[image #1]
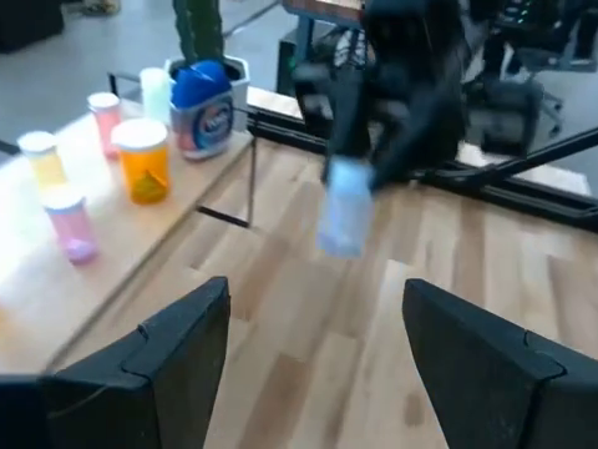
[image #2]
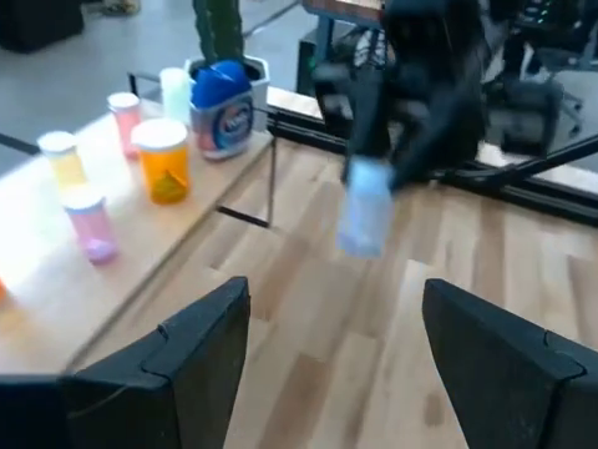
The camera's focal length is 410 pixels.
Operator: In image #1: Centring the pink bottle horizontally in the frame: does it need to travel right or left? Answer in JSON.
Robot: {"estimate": "right"}
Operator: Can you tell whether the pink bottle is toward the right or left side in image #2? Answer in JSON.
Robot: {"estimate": "left"}
